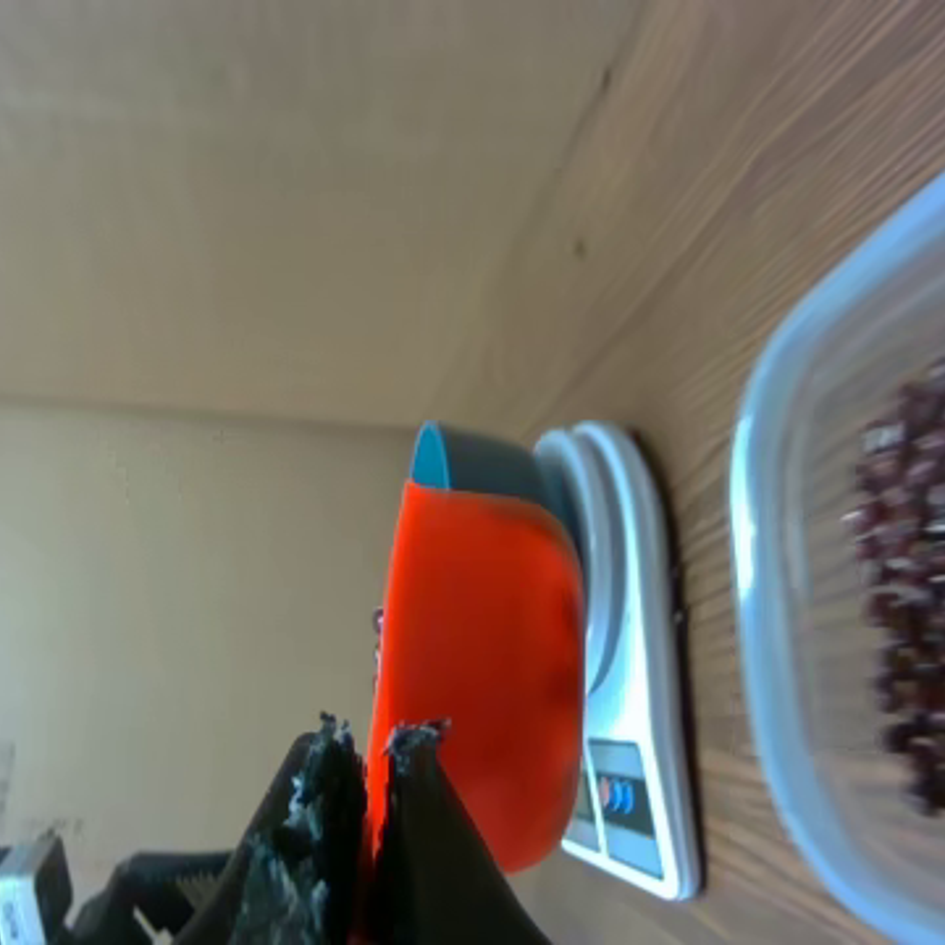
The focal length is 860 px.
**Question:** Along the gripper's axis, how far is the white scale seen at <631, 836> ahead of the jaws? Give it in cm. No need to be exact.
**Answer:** About 20 centimetres.

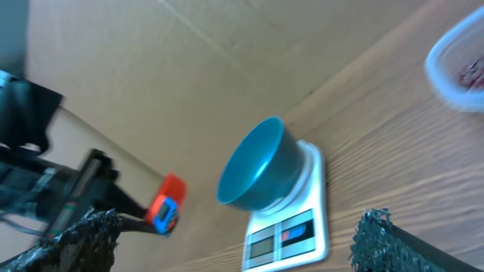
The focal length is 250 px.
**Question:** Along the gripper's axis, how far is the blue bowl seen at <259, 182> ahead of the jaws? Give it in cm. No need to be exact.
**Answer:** About 20 centimetres.

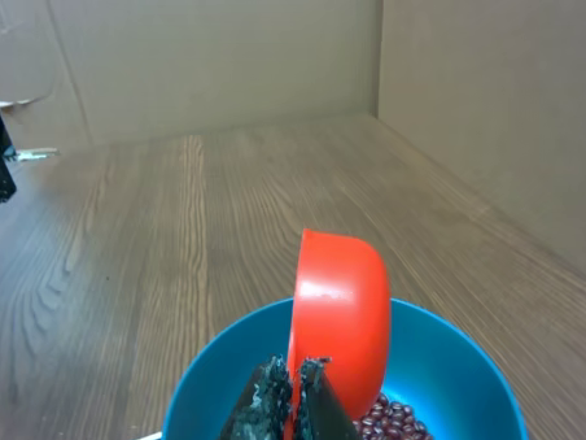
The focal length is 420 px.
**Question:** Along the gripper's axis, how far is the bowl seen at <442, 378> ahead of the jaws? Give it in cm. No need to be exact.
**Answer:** About 12 centimetres.

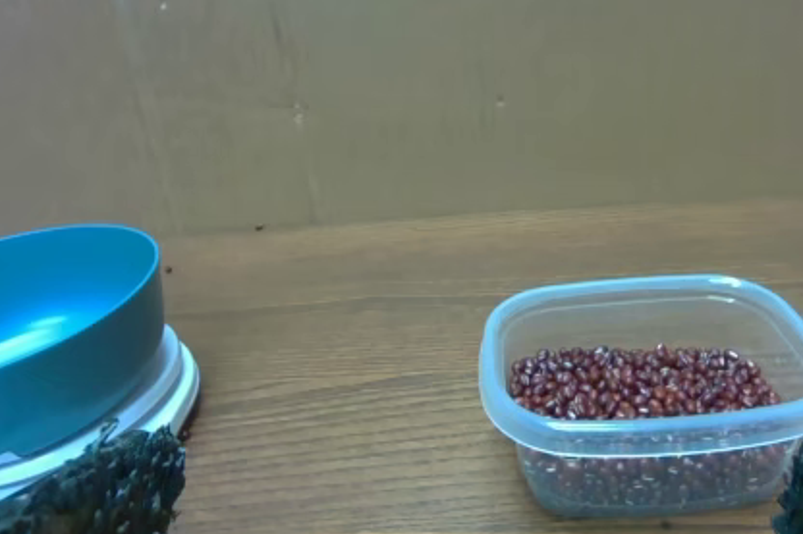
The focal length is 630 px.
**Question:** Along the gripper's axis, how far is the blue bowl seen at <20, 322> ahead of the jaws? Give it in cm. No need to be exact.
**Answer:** About 26 centimetres.

